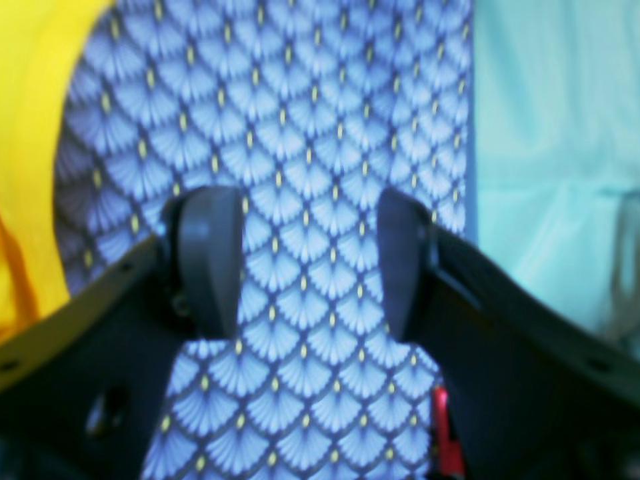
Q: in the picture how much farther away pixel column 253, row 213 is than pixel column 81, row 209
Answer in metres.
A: 0.036 m
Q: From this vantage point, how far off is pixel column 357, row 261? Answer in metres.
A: 0.238 m
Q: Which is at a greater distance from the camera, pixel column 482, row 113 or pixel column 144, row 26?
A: Pixel column 482, row 113
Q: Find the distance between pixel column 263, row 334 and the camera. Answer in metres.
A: 0.210 m
